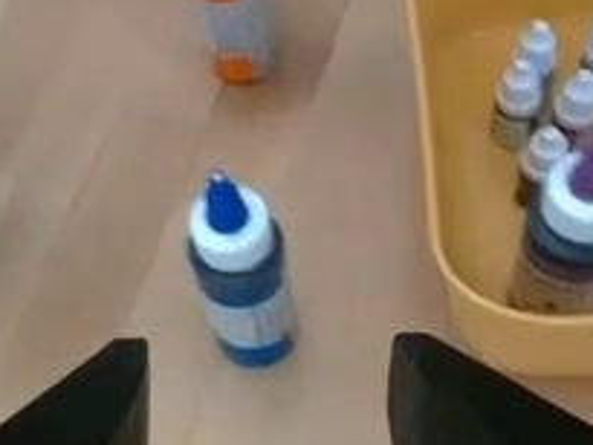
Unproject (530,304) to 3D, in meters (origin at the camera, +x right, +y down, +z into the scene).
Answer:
(0.081, 0.029, 0.347)

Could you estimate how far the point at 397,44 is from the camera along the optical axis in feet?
1.565

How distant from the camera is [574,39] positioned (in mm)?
455

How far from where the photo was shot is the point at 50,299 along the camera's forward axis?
0.415 m

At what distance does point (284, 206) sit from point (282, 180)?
0.015 meters

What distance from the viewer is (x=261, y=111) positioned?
0.462 meters

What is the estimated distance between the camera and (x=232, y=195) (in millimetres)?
309

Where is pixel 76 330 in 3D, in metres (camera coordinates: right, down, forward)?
(-0.098, 0.048, 0.407)

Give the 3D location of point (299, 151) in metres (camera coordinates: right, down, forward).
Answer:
(0.000, -0.033, 0.448)

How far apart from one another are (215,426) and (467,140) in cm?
17.2

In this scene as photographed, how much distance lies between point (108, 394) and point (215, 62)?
1.267 feet

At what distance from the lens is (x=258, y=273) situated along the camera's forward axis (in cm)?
32.7

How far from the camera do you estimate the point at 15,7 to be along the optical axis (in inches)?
20.24

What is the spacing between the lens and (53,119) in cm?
46.9

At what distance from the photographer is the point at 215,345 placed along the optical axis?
0.399 meters
